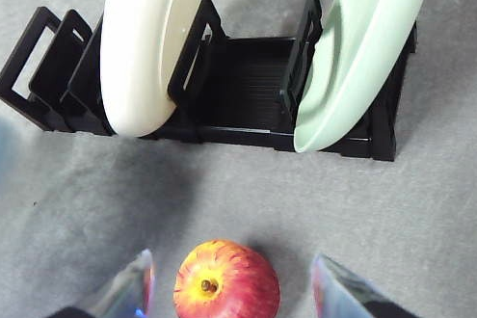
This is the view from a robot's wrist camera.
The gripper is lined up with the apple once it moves 0.4 cm left and 9.1 cm down.
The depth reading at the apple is 27.6 cm.
